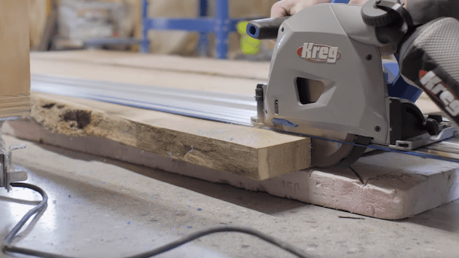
Question: depth from camera for the aluminum guide rail at pixel (153, 98)
Report lengths in centimeters.
Answer: ~167 centimetres

Question: How far is the saw body at pixel (338, 88) from where the picture was taken, in centimeters?
Answer: ~124 centimetres

Question: Pixel (350, 103) is how far from the camera, in centimeters?
Answer: ~124 centimetres

Question: Estimate the camera's range to pixel (322, 121). Report lengths in centimeters.
Answer: ~128 centimetres

